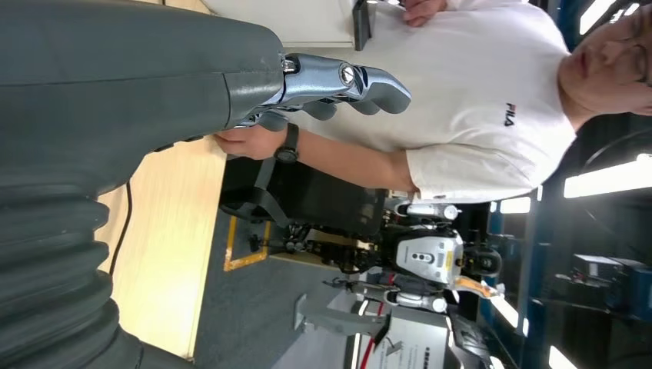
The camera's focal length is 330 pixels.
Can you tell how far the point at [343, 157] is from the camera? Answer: It's roughly 0.626 m from the lens.
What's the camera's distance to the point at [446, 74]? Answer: It's 0.589 m away.
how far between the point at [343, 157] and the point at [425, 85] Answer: approx 0.196 m
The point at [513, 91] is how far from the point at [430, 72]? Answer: That's roughly 0.148 m.
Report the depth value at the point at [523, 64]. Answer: I'd estimate 0.581 m.
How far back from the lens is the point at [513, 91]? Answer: Looks like 0.575 m.
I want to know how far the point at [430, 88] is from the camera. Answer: The camera is 0.593 m from the point at [430, 88].
